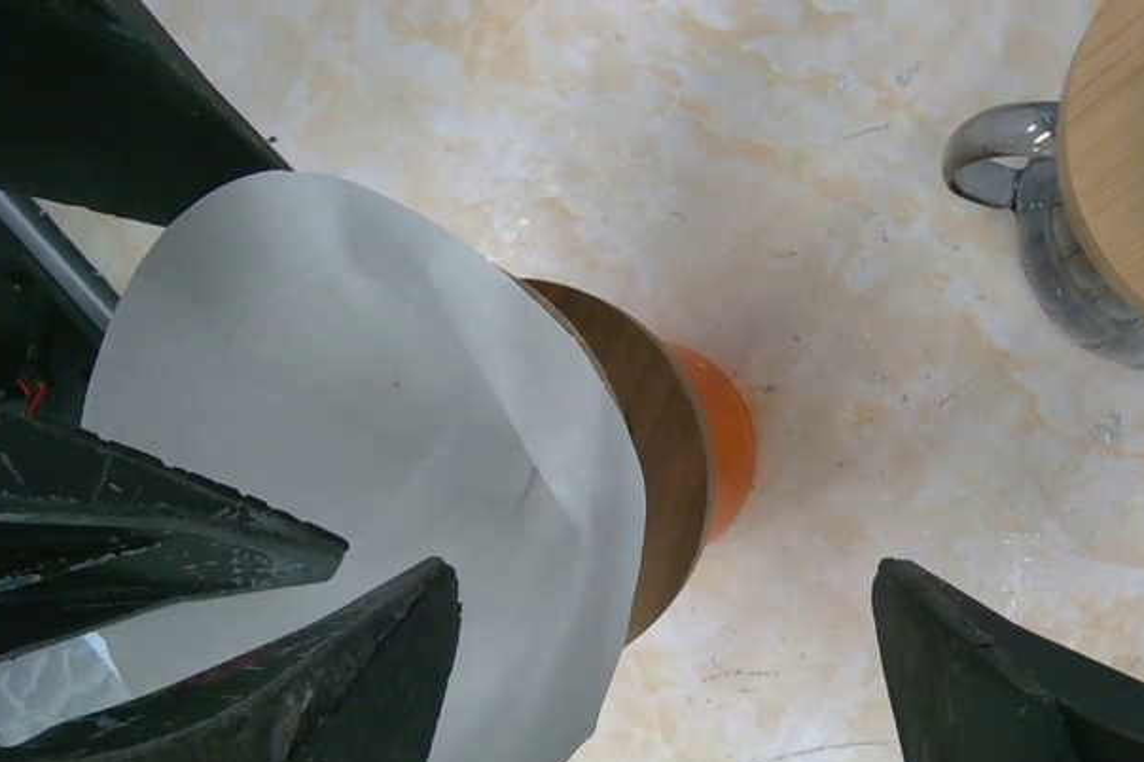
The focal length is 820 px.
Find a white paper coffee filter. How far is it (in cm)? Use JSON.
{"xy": [338, 368], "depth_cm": 14.3}
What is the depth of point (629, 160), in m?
0.337
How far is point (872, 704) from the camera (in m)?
0.330
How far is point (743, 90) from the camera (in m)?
0.326
